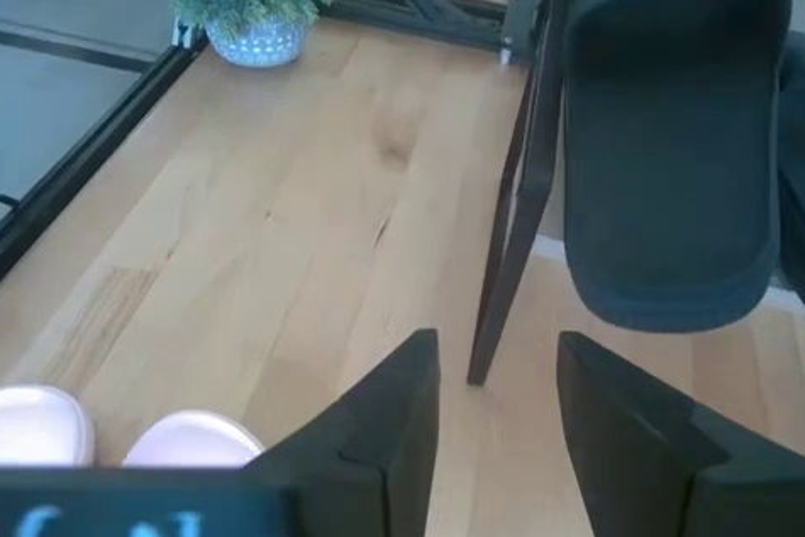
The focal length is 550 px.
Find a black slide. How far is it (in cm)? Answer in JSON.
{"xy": [677, 34], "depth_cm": 24.6}
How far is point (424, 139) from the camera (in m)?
0.506
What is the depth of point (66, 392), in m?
0.318
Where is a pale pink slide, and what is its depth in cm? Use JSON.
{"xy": [21, 426], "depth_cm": 27.6}
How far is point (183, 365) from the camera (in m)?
0.338
